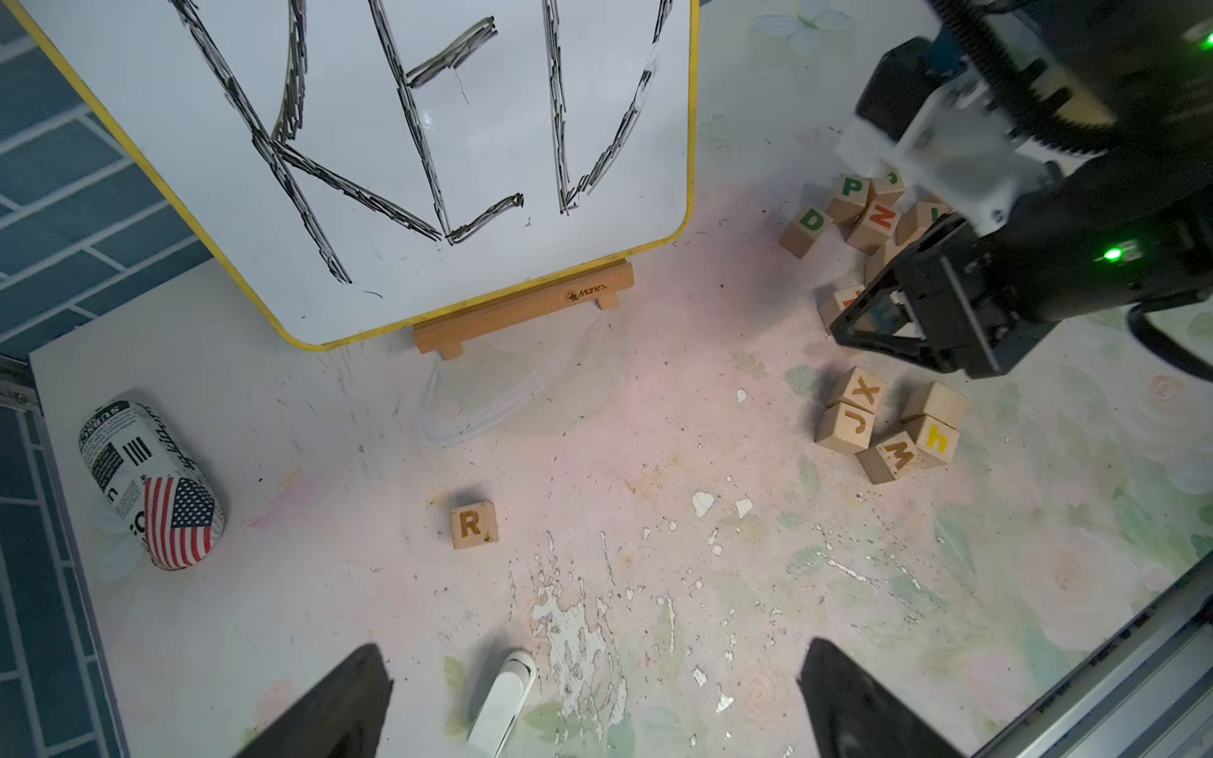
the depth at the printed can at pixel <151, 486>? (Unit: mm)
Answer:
344mm.
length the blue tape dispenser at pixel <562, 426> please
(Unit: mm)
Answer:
Not in frame.
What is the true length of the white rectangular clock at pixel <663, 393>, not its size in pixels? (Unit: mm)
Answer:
Not visible.
